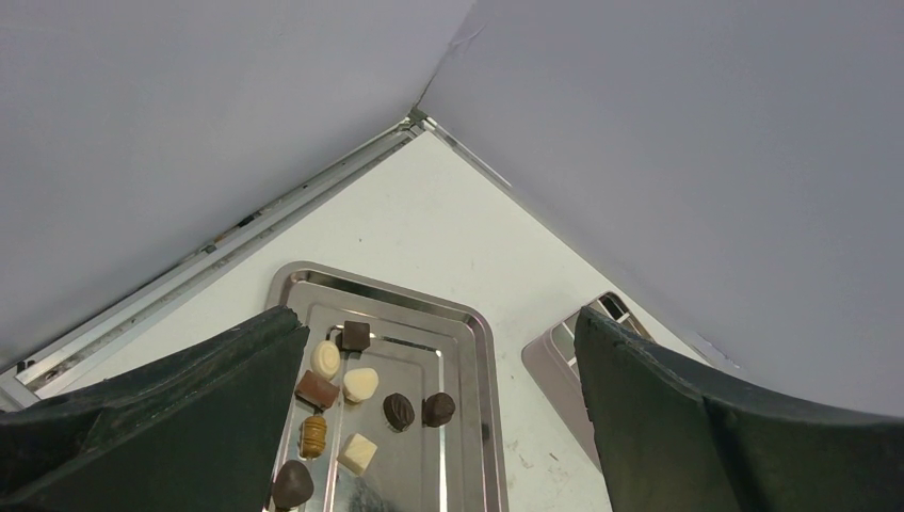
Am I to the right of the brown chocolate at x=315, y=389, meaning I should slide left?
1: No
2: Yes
2: Yes
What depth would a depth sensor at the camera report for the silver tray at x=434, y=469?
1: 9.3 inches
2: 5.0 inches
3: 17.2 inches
3: 17.2 inches
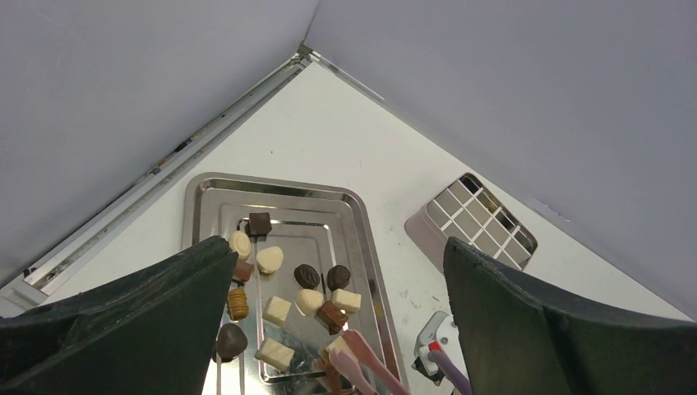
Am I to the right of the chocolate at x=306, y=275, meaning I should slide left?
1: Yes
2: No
1: Yes
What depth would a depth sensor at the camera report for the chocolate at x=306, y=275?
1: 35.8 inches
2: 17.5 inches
2: 17.5 inches
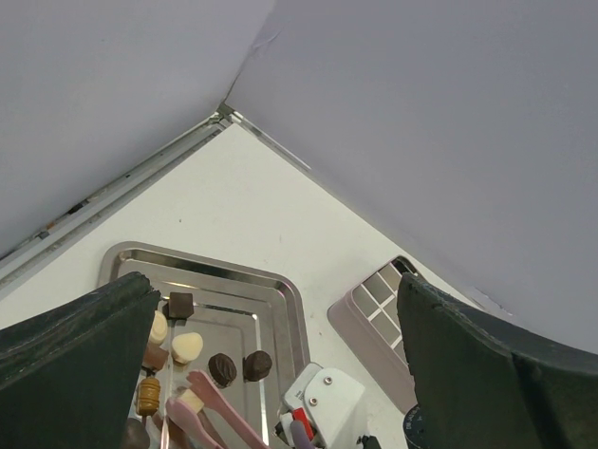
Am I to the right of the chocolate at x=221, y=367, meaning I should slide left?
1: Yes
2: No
1: Yes
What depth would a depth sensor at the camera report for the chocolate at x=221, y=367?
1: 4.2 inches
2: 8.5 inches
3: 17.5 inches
3: 17.5 inches
